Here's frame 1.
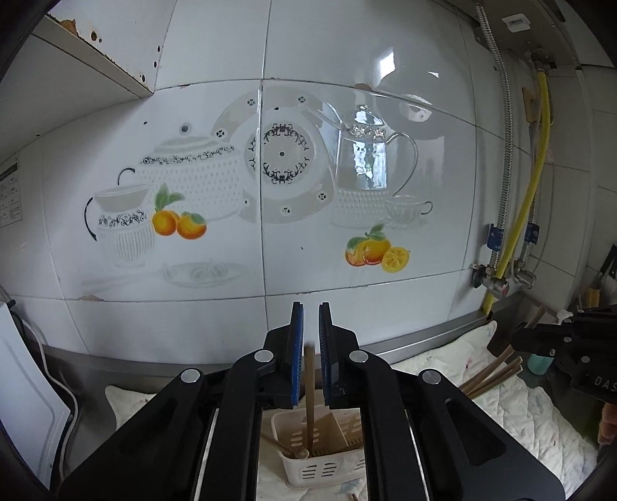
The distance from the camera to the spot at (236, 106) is 20.8 cm.
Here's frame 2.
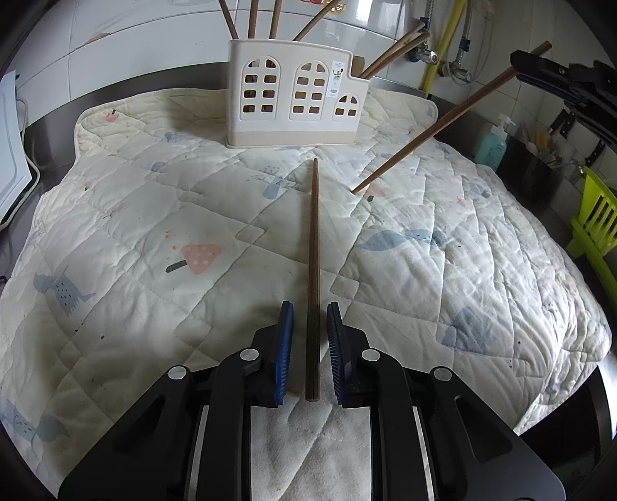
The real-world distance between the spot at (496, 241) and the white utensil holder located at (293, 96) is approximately 29.4 cm.
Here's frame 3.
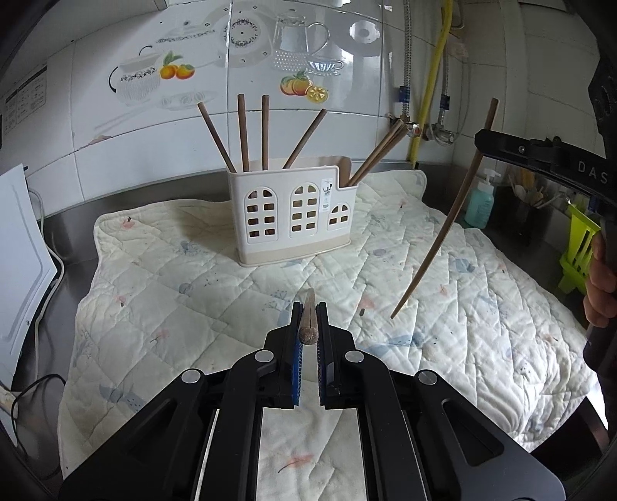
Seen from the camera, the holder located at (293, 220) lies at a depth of 33.6 cm.
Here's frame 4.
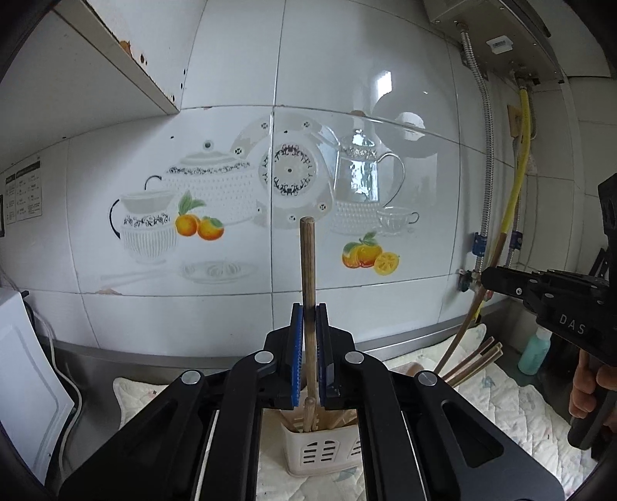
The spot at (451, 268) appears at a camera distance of 40.4 cm.
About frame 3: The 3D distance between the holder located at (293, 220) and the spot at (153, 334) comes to 24.3 cm.
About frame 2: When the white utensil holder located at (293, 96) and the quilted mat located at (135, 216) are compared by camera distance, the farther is the white utensil holder.
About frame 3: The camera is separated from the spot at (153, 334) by 22.5 cm.
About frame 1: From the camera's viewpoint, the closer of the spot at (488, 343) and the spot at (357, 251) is the spot at (357, 251).
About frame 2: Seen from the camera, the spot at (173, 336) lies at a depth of 10.3 cm.
